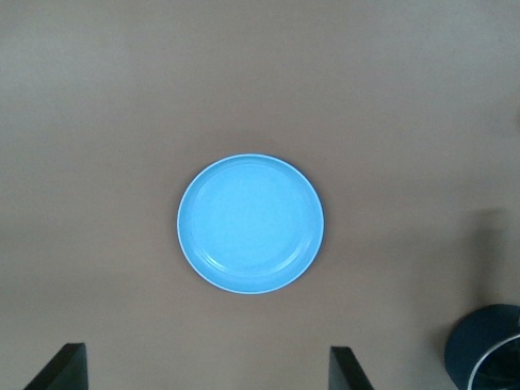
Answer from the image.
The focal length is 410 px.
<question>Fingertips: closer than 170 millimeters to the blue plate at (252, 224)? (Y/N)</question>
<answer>N.</answer>
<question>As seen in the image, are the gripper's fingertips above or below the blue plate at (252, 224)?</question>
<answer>Below.</answer>
